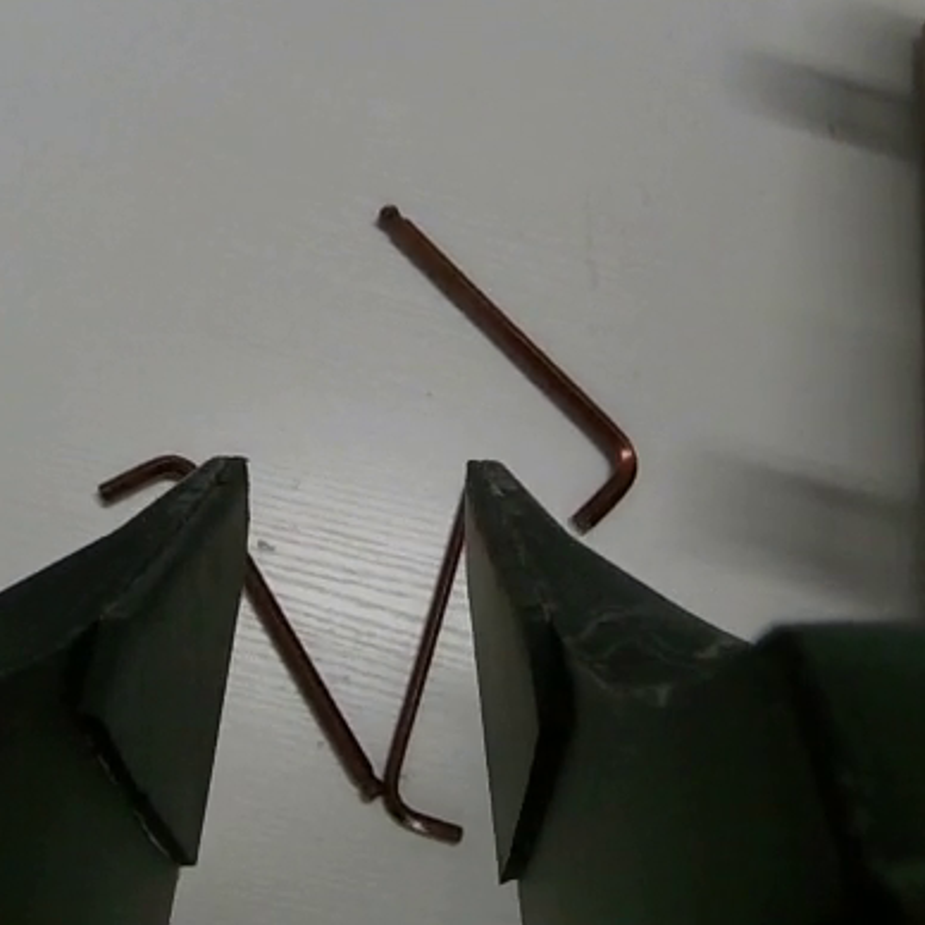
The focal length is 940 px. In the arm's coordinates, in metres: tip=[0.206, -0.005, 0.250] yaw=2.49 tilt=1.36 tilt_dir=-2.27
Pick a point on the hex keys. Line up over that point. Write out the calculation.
Hex keys: pixel (513, 351)
Where the gripper would land: (244, 694)
Offset right in the image ≈ 0.114 m
Offset up in the image ≈ 0.157 m
Image right, in the arm's axes = (cos(yaw), sin(yaw)) = (cos(2.49), sin(2.49)) = (-0.795, 0.606)
Image up, in the arm's axes = (-sin(yaw), cos(yaw)) = (-0.606, -0.795)
Move = offset right * image right + offset up * image up = 0.114 * (-0.795, 0.606) + 0.157 * (-0.606, -0.795) = (-0.186, -0.056) m
New position = tip + move = (0.206, -0.005) + (-0.186, -0.056) = (0.020, -0.061) m
Distance to move = sqrt((-0.186)^2 + (-0.056)^2) = 0.194 m
Lined up to begin with (within 0.02 m)? 0.194 >= 0.02, so no
